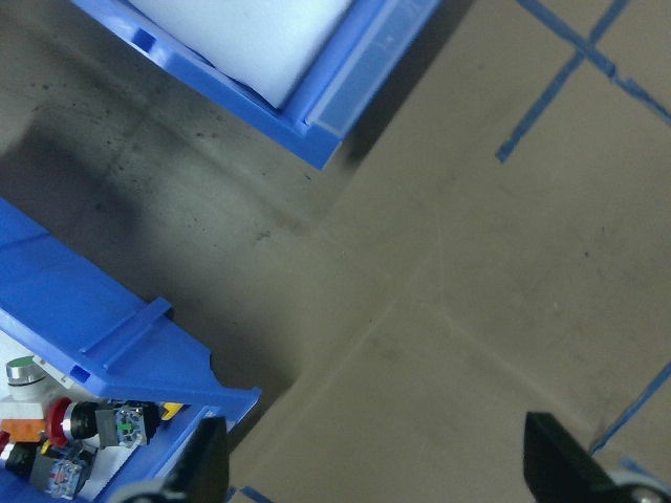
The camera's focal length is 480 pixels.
Measured from the camera, the button box seen at (94,313) is 34.7 cm away.
The segment joining the surface at (300,402) and the button box seen at (94,313) has a length of 18.7 cm.
The actual distance between the surface at (470,342) and the surface at (515,131) is close to 17.8 cm.
